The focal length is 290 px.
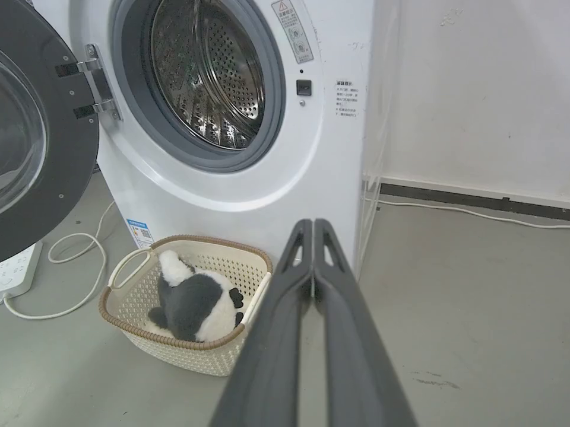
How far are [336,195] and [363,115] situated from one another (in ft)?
0.45

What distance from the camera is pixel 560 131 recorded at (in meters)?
0.72

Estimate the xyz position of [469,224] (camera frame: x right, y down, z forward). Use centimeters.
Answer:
(57.3, 3.4, 86.5)

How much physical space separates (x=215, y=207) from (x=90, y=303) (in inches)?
16.70

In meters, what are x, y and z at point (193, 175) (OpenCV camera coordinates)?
(-0.187, -0.078, 0.615)

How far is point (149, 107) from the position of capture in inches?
23.07

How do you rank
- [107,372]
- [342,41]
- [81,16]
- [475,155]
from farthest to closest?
[475,155] → [107,372] → [81,16] → [342,41]

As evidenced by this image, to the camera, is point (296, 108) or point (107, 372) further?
point (107, 372)

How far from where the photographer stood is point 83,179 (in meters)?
0.59

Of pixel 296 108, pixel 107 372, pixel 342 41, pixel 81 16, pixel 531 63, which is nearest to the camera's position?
pixel 342 41

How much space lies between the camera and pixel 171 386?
1.839ft

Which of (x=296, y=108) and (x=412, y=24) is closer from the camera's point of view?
(x=296, y=108)

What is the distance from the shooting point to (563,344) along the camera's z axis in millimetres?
536

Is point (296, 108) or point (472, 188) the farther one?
point (472, 188)

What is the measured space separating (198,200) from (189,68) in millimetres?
325

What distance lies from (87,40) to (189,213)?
0.37 meters

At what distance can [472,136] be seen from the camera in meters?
0.82

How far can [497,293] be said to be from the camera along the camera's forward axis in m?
0.65

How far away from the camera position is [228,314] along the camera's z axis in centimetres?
58.2

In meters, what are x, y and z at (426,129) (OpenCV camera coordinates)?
(0.431, -0.257, 0.859)

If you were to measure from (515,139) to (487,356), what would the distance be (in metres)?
0.60

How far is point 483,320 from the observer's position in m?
0.60

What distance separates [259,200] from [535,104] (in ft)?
2.54
